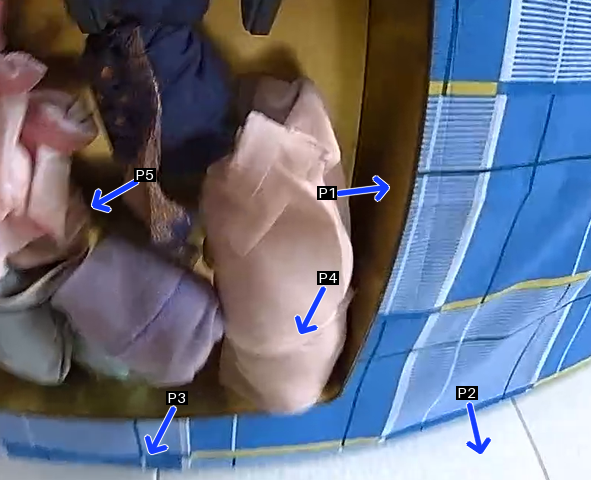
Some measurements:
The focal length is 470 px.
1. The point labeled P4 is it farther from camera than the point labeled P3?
no
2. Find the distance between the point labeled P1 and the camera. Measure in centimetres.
approx. 20.1 cm
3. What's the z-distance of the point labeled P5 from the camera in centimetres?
approx. 20.2 cm
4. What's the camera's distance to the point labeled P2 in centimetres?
approx. 45.7 cm
